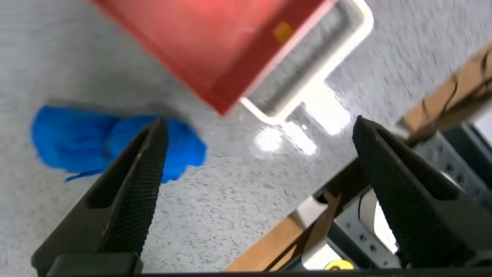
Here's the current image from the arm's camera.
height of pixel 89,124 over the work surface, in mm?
39

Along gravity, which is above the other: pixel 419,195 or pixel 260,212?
pixel 419,195

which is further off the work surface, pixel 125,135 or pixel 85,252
pixel 85,252

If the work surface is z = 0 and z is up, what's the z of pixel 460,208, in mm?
228

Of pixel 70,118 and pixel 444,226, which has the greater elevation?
pixel 444,226

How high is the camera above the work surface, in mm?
286

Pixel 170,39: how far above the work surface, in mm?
0

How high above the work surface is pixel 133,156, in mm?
196

